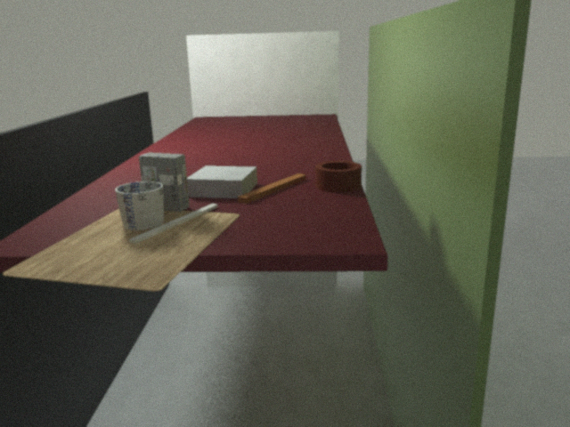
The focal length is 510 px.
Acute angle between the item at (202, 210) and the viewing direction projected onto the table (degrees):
31
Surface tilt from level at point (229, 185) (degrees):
89
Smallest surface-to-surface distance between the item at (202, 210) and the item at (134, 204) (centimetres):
1.4
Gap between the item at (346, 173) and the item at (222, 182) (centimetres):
13.9
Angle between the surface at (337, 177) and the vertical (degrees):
0
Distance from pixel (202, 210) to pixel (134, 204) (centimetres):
14.5
